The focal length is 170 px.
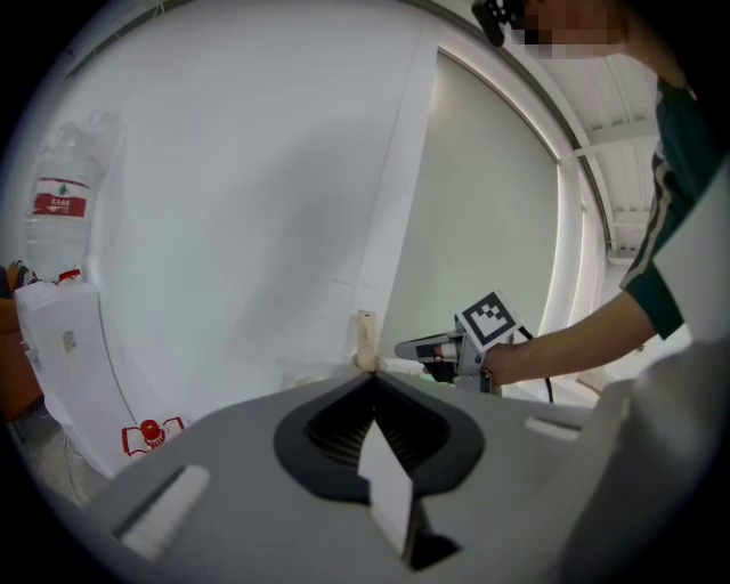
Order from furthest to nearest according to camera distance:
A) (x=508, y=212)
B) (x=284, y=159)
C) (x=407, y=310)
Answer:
(x=508, y=212), (x=407, y=310), (x=284, y=159)

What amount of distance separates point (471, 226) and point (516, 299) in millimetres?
563

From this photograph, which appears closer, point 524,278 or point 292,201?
point 292,201

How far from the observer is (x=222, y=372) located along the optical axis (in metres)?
0.352

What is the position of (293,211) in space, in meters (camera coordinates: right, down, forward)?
(-0.163, -0.176, 0.346)

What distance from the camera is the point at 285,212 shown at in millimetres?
342

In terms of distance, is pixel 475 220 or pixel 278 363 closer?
pixel 278 363

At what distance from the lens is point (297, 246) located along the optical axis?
0.361 metres

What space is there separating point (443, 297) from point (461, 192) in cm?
45.9

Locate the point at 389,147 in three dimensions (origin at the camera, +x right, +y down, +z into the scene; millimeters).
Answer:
(59, -372, 370)

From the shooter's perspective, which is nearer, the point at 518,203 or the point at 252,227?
the point at 252,227

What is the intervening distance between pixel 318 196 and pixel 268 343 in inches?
14.43

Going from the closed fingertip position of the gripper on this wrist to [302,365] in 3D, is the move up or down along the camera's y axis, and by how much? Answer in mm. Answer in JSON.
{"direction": "down", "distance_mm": 119}

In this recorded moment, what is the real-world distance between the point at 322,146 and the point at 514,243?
1022mm

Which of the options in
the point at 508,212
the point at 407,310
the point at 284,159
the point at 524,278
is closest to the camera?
the point at 284,159

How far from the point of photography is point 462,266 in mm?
669

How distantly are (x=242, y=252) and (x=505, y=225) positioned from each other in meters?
1.106

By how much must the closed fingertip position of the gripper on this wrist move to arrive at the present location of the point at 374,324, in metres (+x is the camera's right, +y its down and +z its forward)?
(0.012, 0.033, 0.321)

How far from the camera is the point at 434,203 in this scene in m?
0.596

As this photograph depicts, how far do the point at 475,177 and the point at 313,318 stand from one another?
35.11 inches

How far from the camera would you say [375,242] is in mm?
403

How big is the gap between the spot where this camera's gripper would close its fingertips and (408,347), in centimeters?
17.7

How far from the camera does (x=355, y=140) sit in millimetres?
347

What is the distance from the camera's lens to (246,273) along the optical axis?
1.117 feet

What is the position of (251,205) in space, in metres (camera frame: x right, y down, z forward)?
(-0.258, -0.189, 0.320)

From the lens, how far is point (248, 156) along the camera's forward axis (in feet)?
0.964

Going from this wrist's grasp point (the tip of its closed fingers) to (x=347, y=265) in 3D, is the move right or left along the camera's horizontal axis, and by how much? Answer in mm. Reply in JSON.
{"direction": "left", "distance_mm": 54}
